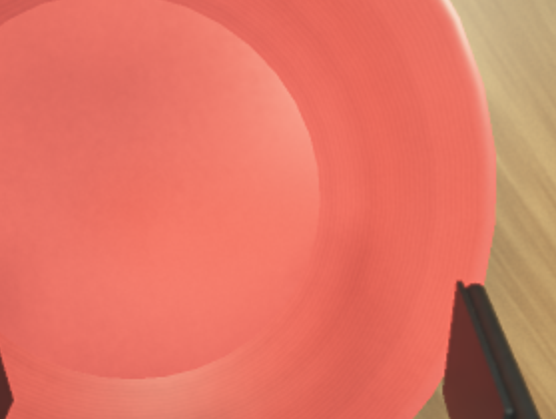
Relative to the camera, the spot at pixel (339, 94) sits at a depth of 13.9 cm.
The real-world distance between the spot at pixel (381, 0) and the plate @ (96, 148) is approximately 6.3 cm.
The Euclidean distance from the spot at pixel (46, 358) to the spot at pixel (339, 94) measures 8.5 cm.
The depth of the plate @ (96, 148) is 14.5 cm.
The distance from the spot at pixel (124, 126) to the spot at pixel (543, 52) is 8.7 cm.
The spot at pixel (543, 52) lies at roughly 14.7 cm from the camera.
